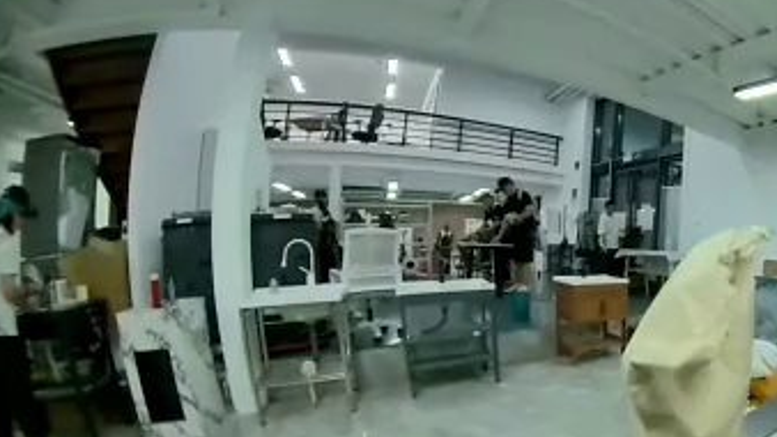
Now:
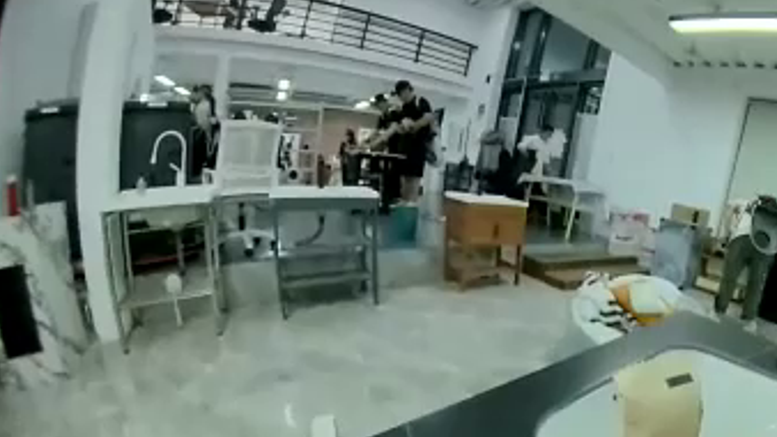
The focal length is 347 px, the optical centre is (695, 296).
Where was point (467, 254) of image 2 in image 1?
[577, 330]
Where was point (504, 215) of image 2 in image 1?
[608, 293]
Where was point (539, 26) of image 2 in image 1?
[614, 112]
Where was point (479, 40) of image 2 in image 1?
[563, 131]
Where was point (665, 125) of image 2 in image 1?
[746, 185]
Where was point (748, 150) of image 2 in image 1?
out of view
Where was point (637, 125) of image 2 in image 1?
[720, 189]
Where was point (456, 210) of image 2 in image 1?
[564, 292]
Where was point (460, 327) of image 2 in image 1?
[576, 400]
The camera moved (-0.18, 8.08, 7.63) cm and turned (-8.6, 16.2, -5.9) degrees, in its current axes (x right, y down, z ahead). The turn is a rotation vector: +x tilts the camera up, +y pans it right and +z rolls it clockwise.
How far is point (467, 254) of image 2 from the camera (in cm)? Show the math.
Same point in image 1: (577, 330)
Lens distortion: too large to triangulate
Depth by eye ~ 279.6 cm
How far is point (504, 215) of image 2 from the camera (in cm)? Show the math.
Same point in image 1: (608, 293)
Lens distortion: too large to triangulate
Depth by eye ~ 273.3 cm
